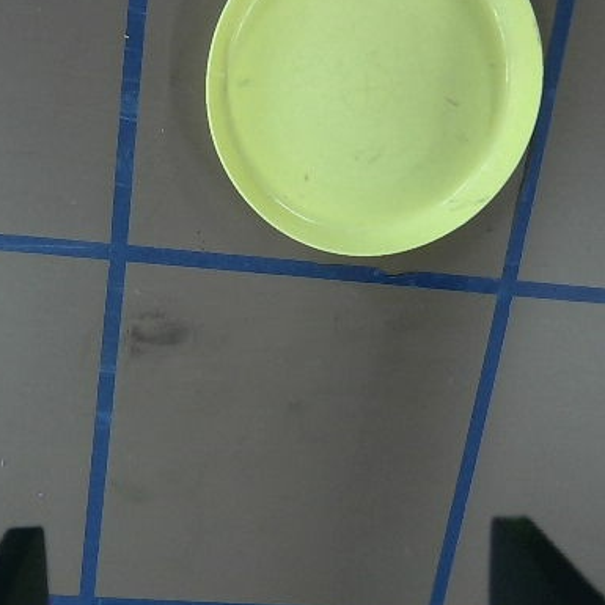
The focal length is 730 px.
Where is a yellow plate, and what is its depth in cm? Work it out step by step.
Pixel: (377, 55)
Opposite edges: (226, 5), (523, 153)
Apparent size = sqrt((523 - 226)**2 + (153 - 5)**2) = 332 px
Actual size ~ 18.5 cm
Distance = focal length * actual size / apparent size = 730 * 18.5 / 332 = 40.7 cm
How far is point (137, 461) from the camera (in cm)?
45.7
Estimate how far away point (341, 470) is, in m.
0.469
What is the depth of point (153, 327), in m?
0.436
